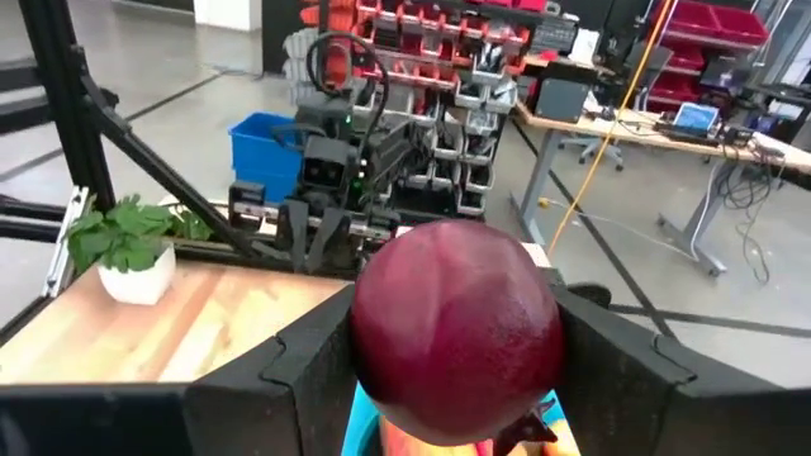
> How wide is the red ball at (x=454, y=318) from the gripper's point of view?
about 44 mm
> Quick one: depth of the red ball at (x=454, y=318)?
about 78 mm
